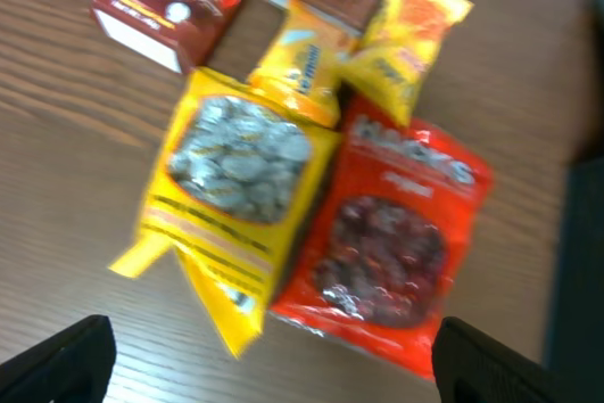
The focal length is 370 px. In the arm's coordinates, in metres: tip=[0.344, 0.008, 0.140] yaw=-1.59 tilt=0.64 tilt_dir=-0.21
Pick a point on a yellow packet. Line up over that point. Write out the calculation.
Yellow packet: pixel (243, 157)
Going straight down, the gripper lands at: (238, 299)
Offset right in the picture ≈ 0.001 m
Offset up in the picture ≈ 0.084 m
Picture right, in the arm's axes = (cos(yaw), sin(yaw)) = (cos(-1.59), sin(-1.59)) = (-0.019, -1.000)
Picture up, in the arm's axes = (-sin(yaw), cos(yaw)) = (1.000, -0.019)
Move = offset right * picture right + offset up * picture up = 0.001 * (-0.019, -1.000) + 0.084 * (1.000, -0.019) = (0.084, -0.003) m
New position = tip + move = (0.344, 0.008) + (0.084, -0.003) = (0.428, 0.005) m
Length of the move = sqrt(0.084^2 + (-0.003)^2) = 0.084 m
Lined up before the move (within 0.02 m)? 0.084 >= 0.02, so no
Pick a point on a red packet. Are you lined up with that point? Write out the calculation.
Red packet: pixel (386, 245)
Going straight down, the gripper lands at: (238, 299)
Offset right in the picture ≈ 0.091 m
Offset up in the picture ≈ 0.033 m
Picture right, in the arm's axes = (cos(yaw), sin(yaw)) = (cos(-1.59), sin(-1.59)) = (-0.019, -1.000)
Picture up, in the arm's axes = (-sin(yaw), cos(yaw)) = (1.000, -0.019)
Move = offset right * picture right + offset up * picture up = 0.091 * (-0.019, -1.000) + 0.033 * (1.000, -0.019) = (0.031, -0.092) m
New position = tip + move = (0.344, 0.008) + (0.031, -0.092) = (0.375, -0.084) m
Length of the move = sqrt(0.031^2 + (-0.092)^2) = 0.097 m
Lined up (within 0.02 m)? 0.097 >= 0.02, so no
